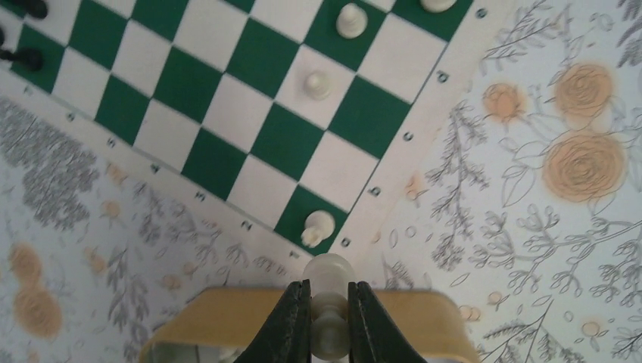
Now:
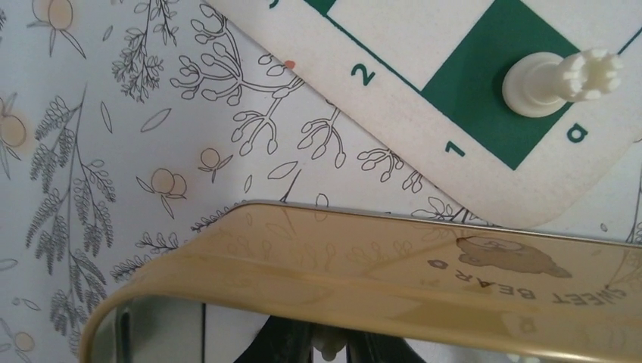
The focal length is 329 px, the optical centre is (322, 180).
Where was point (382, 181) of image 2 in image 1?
[267, 271]
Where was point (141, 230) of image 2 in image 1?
[161, 306]
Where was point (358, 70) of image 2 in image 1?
[244, 223]
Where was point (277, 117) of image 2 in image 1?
[215, 246]
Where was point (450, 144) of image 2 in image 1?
[291, 253]
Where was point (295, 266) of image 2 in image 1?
[211, 323]
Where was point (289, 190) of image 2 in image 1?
[226, 279]
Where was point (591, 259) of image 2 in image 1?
hidden
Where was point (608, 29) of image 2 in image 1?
[346, 195]
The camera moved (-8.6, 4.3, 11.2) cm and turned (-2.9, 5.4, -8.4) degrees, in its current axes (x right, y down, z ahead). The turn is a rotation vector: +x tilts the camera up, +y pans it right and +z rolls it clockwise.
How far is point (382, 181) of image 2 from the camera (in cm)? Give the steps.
Same point in image 1: (267, 271)
Lens distortion: small
Corrected for the turn = (267, 271) rotated by (2.9, -5.4, 8.4) degrees = (224, 244)
Shift in x = 224 − 382 = -158 px
Pixels from centre = 224 − 322 = -98 px
Depth = (focal length × move right − pixels from centre × move ahead) ÷ shift = (329 × (-8.6) − (-98) × 11.2) ÷ (-158) = (-2829.4 − (-1097.6)) ÷ (-158) = -1731.8 ÷ (-158) = 11.0 cm
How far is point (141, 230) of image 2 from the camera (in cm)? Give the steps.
Same point in image 1: (161, 306)
Lens distortion: small
Corrected for the turn = (161, 306) rotated by (2.9, -5.4, 8.4) degrees = (107, 266)
Shift in y = 266 − 230 = 36 px
Pixels from centre = 266 − 180 = 86 px
Depth = (focal length × move down − pixels from centre × move ahead) ÷ shift = (329 × 4.3 − 86 × 11.2) ÷ 36 = (1414.7 − 963.2) ÷ 36 = 451.5 ÷ 36 = 12.5 cm
